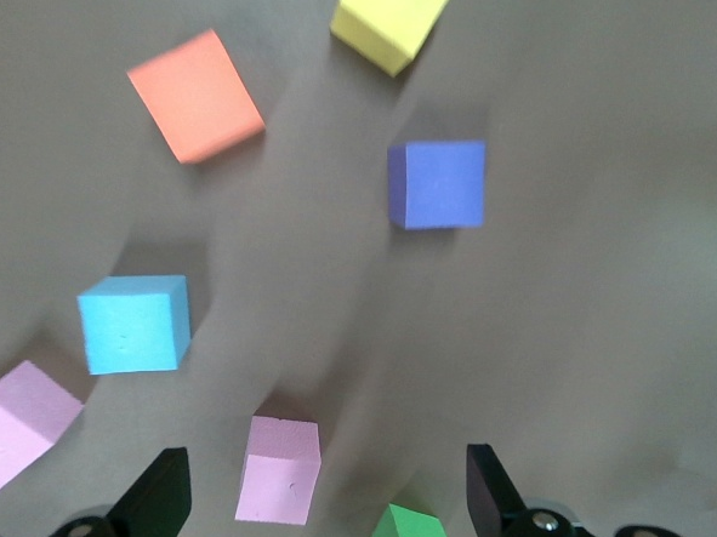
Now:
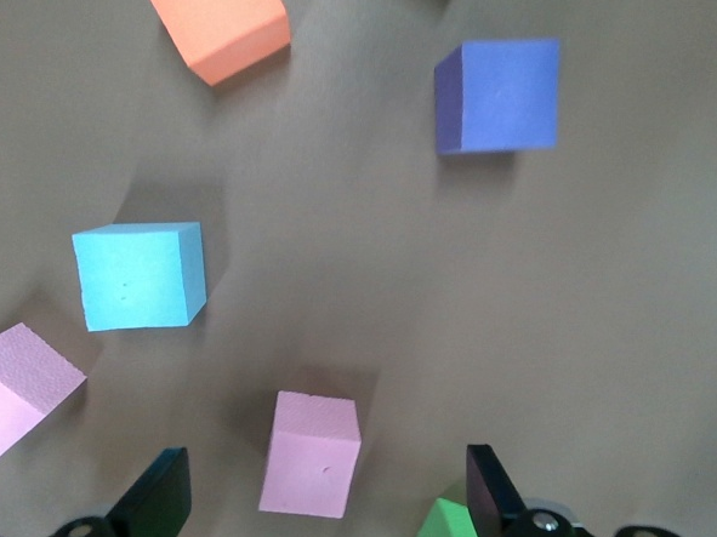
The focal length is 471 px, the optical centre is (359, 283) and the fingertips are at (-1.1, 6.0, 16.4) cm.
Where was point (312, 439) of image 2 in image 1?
[281, 460]
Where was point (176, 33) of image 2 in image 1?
[168, 134]
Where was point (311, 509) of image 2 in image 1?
[279, 518]
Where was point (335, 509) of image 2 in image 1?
[299, 517]
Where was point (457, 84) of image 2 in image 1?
[403, 175]
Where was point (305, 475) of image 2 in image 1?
[274, 490]
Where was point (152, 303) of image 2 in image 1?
[146, 351]
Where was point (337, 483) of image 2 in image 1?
[301, 495]
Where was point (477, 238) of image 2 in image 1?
[422, 289]
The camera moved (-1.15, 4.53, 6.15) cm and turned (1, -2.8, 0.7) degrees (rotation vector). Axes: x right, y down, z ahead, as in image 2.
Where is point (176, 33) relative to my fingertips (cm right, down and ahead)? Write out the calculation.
Same point in image 1: (168, 134)
Lens distortion: small
Corrected for the turn = (168, 134) rotated by (-1, 2.8, -0.7) degrees = (194, 148)
Parallax in y = 148 − 33 = 115 px
Pixels from centre = 148 − 283 = -135 px
Depth = (focal length × move down − pixels from centre × move ahead) ÷ parallax = (471 × 4.53 − (-135) × 6.15) ÷ 115 = (2133.63 − (-830.25)) ÷ 115 = 2963.88 ÷ 115 = 25.8 cm
Right of the camera ≈ -10.1 cm
Down from the camera ≈ -13.9 cm
Offset = (right, down, depth) − fingertips = (-10.1, -13.9, 25.8) − (-1.1, 6.0, 16.4) = (-9.0, -19.9, 9.4) cm
Between the fingers? no
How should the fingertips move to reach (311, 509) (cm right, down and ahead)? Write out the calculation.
Same point in image 1: (279, 518)
Lens distortion: small
Corrected for the turn = (279, 518) rotated by (-1, 2.8, -0.7) degrees = (305, 528)
Parallax in y = 528 − 509 = 19 px
Pixels from centre = 528 − 283 = 245 px
Depth = (focal length × move down − pixels from centre × move ahead) ÷ parallax = (471 × 4.53 − 245 × 6.15) ÷ 19 = (2133.63 − 1506.75) ÷ 19 = 626.88 ÷ 19 = 33.0 cm
Right of the camera ≈ -3.4 cm
Down from the camera ≈ 16.0 cm
Offset = (right, down, depth) − fingertips = (-3.4, 16.0, 33.0) − (-1.1, 6.0, 16.4) = (-2.3, 10.0, 16.6) cm
Between the fingers? no
